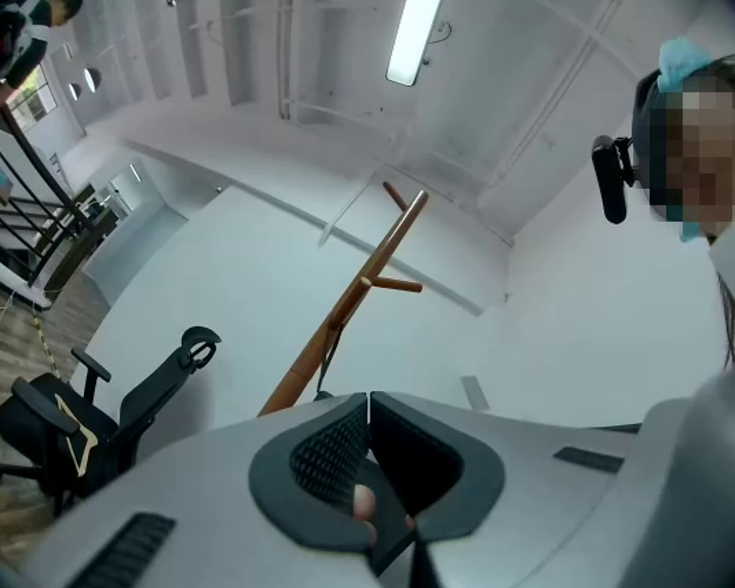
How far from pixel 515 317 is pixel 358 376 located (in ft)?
3.669

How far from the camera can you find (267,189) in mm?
1433

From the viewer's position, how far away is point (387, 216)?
1.531 meters

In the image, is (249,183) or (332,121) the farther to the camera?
(332,121)

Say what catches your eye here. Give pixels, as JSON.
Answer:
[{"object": "dark strap", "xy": [324, 365]}]

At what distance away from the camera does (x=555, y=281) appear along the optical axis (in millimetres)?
1028

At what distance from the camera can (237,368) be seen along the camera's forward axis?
93.1 cm

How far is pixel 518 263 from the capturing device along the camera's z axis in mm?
1488

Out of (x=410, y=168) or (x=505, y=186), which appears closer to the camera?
(x=505, y=186)

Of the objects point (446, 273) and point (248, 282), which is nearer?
point (248, 282)

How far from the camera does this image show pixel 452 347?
4.065 feet

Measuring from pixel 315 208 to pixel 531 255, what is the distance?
65.96 inches

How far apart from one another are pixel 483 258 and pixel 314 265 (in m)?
1.324

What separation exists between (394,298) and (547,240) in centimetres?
123.3

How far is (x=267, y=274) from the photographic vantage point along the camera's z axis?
1183 millimetres

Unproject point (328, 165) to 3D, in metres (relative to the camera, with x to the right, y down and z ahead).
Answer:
(-0.346, -1.152, 1.676)

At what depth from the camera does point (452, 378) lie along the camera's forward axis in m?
1.156

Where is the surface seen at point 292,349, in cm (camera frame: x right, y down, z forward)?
(-39.7, 29.2, 103.9)
